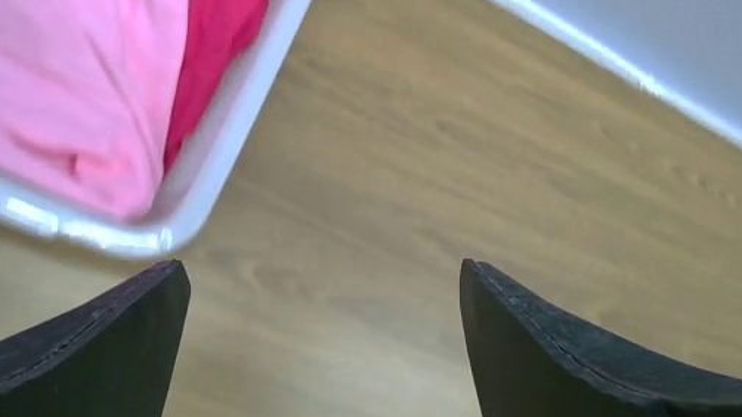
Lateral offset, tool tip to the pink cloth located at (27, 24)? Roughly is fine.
17 centimetres to the left
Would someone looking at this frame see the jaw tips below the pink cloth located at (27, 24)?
yes
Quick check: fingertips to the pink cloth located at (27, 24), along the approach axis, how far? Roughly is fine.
19 centimetres
